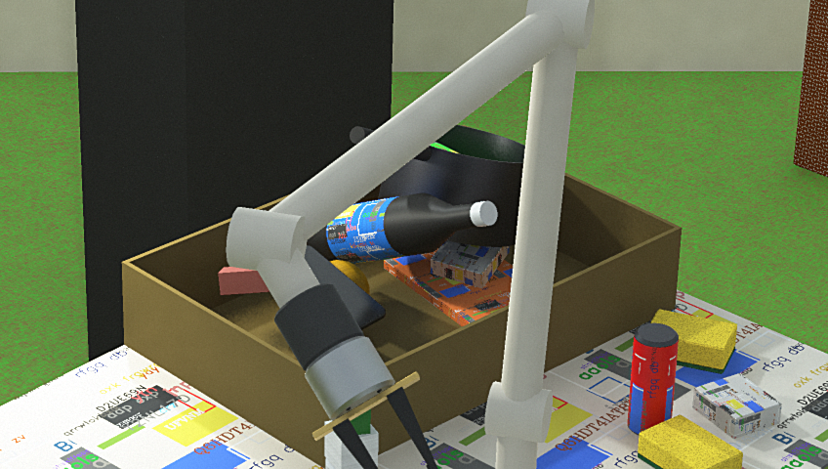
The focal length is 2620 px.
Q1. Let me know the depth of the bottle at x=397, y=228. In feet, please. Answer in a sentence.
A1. As far as I can tell, the bottle at x=397, y=228 is 10.7 feet from the camera.

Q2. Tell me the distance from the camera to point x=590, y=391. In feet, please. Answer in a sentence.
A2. The estimated depth of point x=590, y=391 from the camera is 10.7 feet.

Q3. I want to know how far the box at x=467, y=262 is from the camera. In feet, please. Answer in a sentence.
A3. From where the picture was taken, the box at x=467, y=262 is about 11.3 feet away.

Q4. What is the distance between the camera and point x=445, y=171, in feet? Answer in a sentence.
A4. The z-distance from the camera to point x=445, y=171 is 11.1 feet.

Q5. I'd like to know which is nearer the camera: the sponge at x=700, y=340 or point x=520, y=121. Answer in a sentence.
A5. For the sponge at x=700, y=340 versus point x=520, y=121, closer to the camera is the sponge at x=700, y=340.

